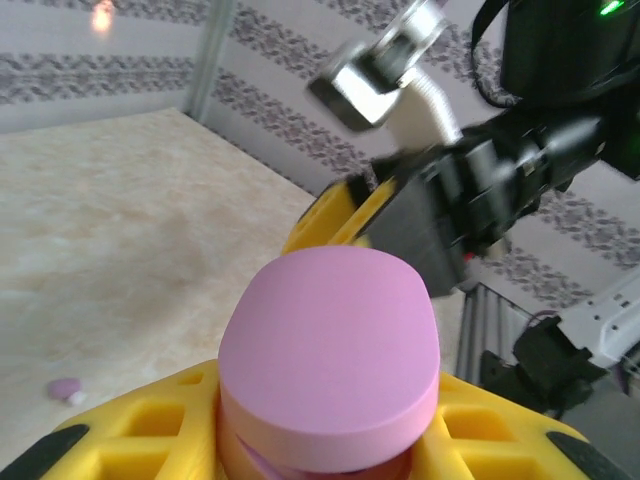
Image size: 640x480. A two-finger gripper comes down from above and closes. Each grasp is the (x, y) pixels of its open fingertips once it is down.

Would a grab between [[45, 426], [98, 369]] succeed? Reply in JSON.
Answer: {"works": true}

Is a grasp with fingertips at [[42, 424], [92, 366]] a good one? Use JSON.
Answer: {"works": true}

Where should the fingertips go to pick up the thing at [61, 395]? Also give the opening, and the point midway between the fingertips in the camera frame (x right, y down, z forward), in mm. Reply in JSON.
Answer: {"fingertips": [[50, 412], [82, 373]], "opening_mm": 38, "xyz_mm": [-204, 123, 322]}

